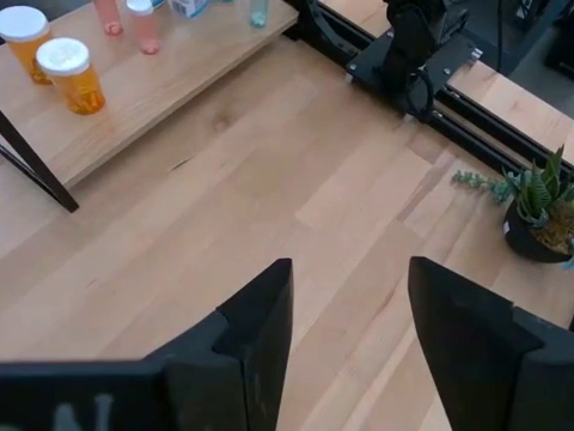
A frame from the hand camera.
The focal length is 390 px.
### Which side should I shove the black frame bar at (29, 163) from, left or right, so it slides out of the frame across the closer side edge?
Right.

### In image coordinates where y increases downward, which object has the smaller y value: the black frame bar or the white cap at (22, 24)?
The white cap.

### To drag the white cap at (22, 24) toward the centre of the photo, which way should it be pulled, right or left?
Right.

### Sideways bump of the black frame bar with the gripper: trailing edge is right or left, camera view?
Right.

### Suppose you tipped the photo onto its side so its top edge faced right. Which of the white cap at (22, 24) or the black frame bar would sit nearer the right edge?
The white cap.

